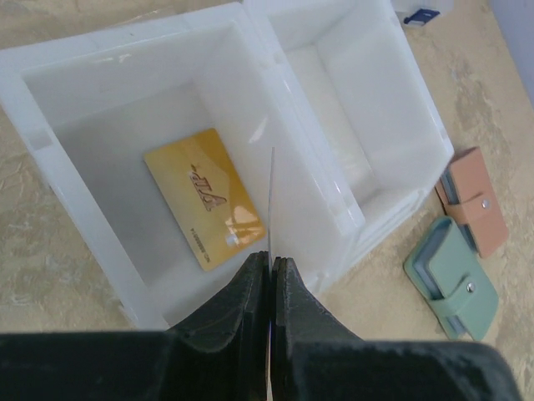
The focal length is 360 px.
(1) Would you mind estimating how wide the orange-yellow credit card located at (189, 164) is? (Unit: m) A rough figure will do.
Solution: approx. 0.05 m
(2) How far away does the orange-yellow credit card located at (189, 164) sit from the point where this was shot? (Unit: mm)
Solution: approx. 241 mm
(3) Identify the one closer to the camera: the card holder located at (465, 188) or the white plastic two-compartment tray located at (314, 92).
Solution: the white plastic two-compartment tray
